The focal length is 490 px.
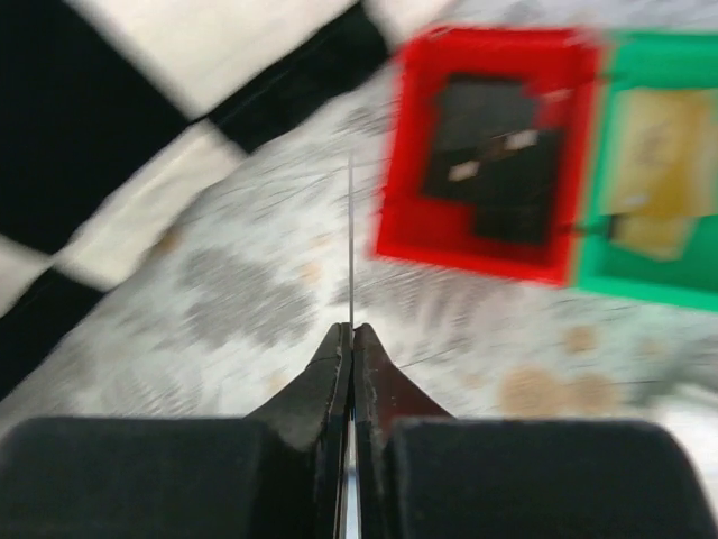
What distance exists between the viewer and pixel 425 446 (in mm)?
33

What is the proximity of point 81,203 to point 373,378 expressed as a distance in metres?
0.307

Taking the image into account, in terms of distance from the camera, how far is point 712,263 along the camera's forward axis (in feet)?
1.048

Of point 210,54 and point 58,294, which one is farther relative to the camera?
point 58,294

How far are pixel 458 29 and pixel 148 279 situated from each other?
32.6 cm

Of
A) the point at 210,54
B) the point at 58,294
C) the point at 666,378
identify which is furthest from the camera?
the point at 58,294

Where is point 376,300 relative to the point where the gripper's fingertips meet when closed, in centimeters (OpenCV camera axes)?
(1.5, 0.4, 23.2)

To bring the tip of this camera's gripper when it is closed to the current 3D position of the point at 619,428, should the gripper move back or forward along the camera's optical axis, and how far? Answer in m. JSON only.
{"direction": "back", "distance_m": 0.115}

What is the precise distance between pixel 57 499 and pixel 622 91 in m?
0.397

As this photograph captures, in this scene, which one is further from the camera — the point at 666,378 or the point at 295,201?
the point at 295,201

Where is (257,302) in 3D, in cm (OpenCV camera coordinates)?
(-8.5, 2.8, 40.5)

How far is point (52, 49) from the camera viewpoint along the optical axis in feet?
0.902

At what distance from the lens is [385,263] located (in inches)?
15.00

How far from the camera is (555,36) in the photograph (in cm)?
32.4

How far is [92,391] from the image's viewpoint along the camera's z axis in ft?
1.439

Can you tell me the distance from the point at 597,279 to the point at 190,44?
0.937 ft

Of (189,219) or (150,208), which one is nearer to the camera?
(150,208)

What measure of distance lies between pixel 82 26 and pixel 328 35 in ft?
0.503

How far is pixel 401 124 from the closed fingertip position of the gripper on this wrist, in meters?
0.219

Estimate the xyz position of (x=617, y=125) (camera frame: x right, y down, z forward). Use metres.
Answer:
(0.180, -0.101, 0.338)

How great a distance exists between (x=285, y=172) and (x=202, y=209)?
0.082 meters

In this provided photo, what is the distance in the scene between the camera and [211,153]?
35.5cm

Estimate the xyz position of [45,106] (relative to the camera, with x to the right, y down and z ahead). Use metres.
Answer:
(-0.188, -0.098, 0.287)

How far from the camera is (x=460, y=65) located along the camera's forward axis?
0.360m

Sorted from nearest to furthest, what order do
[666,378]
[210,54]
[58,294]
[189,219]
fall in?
[210,54] < [666,378] < [58,294] < [189,219]

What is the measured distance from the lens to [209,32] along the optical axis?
0.301 m

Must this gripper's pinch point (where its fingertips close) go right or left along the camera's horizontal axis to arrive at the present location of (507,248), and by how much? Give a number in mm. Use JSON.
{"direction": "right", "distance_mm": 108}
